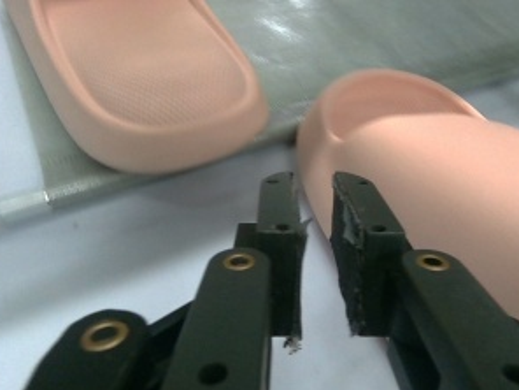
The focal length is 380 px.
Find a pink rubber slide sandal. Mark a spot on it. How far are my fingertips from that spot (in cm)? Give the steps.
Where the fingertips would meet: at (323, 232), depth: about 11.2 cm
Pink rubber slide sandal: at (142, 67), depth: about 15.8 cm
Forward = object depth - fingertip depth = 15.8 - 11.2 = 4.6 cm
Right of the fingertips: about -7.1 cm
Down from the fingertips: about -6.6 cm
Straight-line distance = sqrt(forward^2 + right^2 + down^2) = sqrt(4.6^2 + (-7.1)^2 + (-6.6)^2) = 10.7 cm
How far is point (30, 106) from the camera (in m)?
0.18
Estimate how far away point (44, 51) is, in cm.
16.1
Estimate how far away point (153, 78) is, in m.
0.15
